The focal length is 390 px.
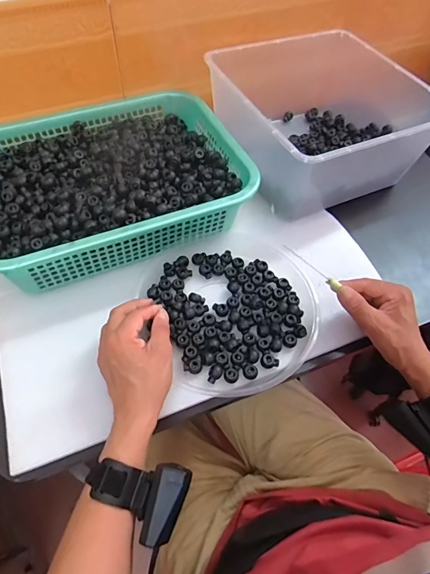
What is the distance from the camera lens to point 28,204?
531mm

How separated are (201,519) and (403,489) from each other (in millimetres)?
267

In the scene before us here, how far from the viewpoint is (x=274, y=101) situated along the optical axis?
85.1cm

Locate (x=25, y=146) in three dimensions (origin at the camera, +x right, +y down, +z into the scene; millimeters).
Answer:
(-298, -220, 609)

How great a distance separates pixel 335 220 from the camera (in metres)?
0.630

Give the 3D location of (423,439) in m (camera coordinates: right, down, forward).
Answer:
(0.243, 0.179, 0.470)

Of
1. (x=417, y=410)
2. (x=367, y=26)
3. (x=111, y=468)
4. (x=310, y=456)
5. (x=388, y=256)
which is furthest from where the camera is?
(x=367, y=26)

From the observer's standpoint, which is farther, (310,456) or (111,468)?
(310,456)

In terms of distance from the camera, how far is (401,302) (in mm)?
472

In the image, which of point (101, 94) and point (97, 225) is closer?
point (97, 225)

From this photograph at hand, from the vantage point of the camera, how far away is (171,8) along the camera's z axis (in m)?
0.576

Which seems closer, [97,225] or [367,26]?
[97,225]

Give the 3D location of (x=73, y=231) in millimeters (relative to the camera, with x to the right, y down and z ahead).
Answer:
(-184, -72, 505)

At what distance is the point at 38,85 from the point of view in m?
0.576

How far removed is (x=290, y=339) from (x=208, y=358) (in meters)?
0.108

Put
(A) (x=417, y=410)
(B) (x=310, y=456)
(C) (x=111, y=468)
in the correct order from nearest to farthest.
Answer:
(C) (x=111, y=468), (A) (x=417, y=410), (B) (x=310, y=456)

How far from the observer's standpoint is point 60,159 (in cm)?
59.3

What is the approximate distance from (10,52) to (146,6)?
0.667 feet

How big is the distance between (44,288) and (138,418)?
0.232 metres

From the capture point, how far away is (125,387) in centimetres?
41.0

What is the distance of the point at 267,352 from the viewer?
1.615 feet

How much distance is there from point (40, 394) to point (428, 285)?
0.549 metres

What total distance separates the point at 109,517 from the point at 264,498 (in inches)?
8.91
